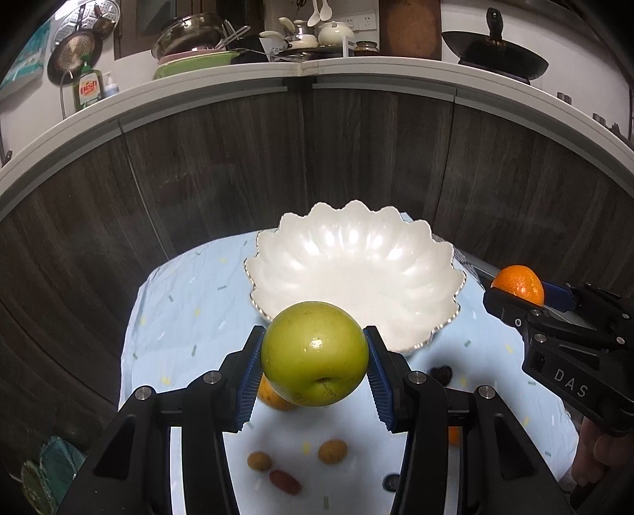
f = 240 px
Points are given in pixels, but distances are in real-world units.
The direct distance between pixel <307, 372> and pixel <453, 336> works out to 11 inches.
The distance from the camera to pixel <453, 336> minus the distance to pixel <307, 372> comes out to 7 inches.
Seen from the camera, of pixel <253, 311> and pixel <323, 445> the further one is pixel <253, 311>.
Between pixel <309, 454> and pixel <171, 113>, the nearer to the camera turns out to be pixel <309, 454>.
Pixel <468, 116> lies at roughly 12 inches from the camera.
